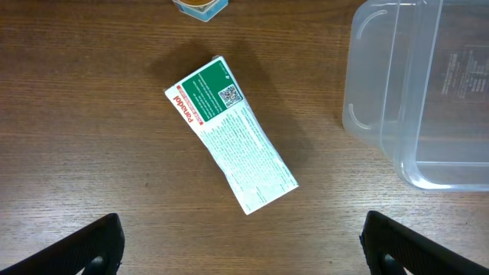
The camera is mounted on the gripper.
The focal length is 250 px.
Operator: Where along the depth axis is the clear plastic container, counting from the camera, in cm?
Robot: 22.3
